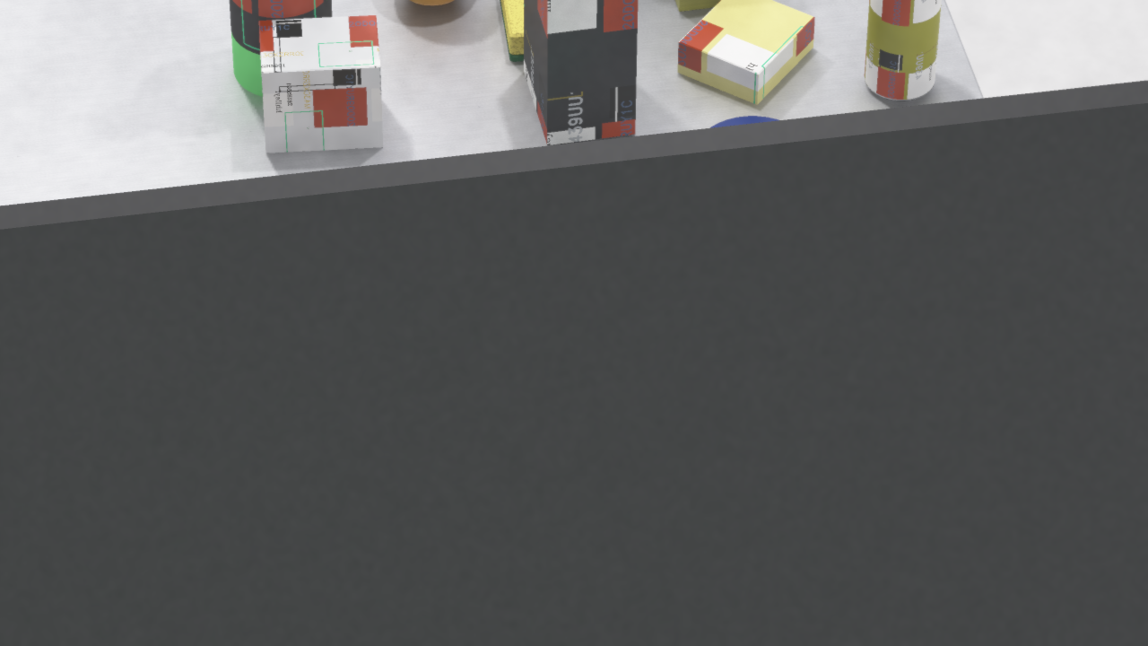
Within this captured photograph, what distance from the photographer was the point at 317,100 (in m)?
3.115

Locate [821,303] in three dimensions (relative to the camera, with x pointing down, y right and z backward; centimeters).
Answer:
(-1.1, 14.4, -249.4)

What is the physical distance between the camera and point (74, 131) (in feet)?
10.377

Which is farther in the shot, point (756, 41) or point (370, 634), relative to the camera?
point (756, 41)

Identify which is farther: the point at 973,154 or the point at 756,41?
the point at 756,41

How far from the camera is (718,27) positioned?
321.1 centimetres

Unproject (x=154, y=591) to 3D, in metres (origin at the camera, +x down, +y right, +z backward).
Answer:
(0.161, -0.251, -2.555)

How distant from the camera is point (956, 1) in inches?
180.48

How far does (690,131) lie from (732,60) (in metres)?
0.775

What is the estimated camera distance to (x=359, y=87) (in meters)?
3.110

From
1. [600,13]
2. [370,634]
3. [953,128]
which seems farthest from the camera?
[600,13]

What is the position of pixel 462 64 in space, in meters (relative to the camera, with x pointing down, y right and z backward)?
(-0.195, -0.084, -3.225)

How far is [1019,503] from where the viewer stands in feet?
8.653

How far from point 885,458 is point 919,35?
63.6cm

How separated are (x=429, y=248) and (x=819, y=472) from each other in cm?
31.9

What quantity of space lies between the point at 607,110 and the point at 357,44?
191 mm

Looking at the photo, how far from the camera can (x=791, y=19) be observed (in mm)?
3218

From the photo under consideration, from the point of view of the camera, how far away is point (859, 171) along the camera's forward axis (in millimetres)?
2430

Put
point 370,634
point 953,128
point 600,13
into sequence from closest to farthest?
point 953,128 → point 370,634 → point 600,13

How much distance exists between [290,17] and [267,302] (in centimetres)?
75.6

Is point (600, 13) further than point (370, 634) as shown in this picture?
Yes

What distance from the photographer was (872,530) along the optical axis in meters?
2.630

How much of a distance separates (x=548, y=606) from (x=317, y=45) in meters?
0.644
